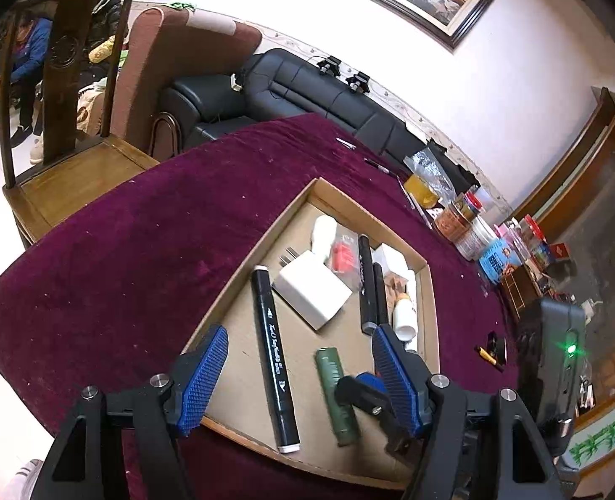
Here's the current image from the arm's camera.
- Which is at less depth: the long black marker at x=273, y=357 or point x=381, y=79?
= long black marker at x=273, y=357
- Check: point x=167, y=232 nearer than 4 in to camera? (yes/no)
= No
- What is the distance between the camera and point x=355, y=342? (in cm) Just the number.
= 23.0
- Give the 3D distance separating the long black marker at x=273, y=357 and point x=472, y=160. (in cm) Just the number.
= 203.1
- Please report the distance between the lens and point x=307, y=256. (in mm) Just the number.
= 229
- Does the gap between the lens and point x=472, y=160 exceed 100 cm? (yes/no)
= Yes
